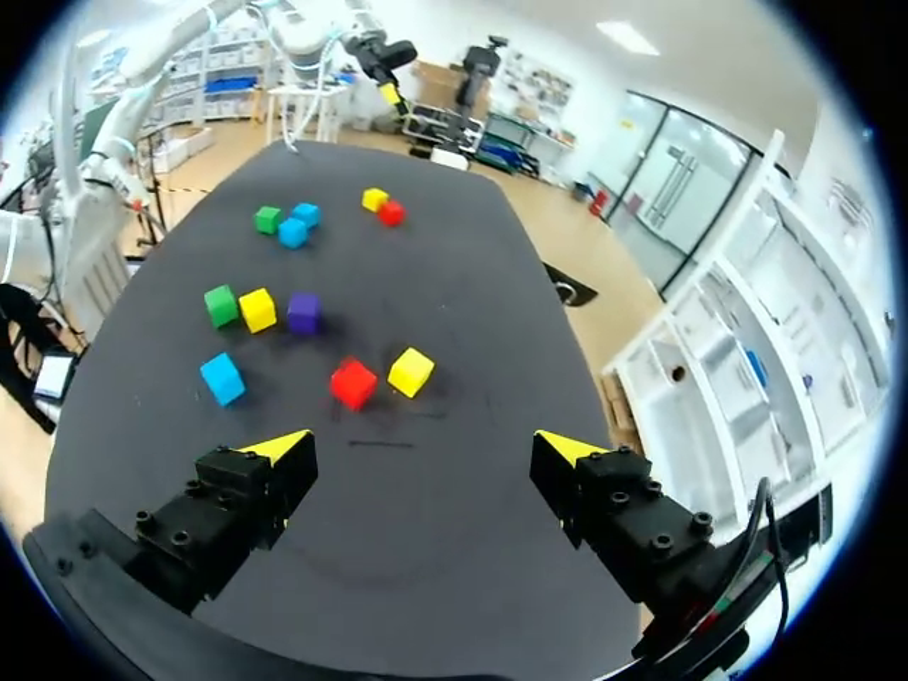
### How wide do my fingers need to spread to hold the yellow cube seen at 412,369, in millimetres? Roughly is fine. Digits only.
33

### Teleop here, how wide is the red cube seen at 355,383 so I can set the jaws, in millimetres? Roughly is fine. Digits only.
36

### Based on this photo, what's the distance between the yellow cube seen at 412,369 and the purple cube seen at 304,311, in millimetres? Roughly is fine. Digits only.
123

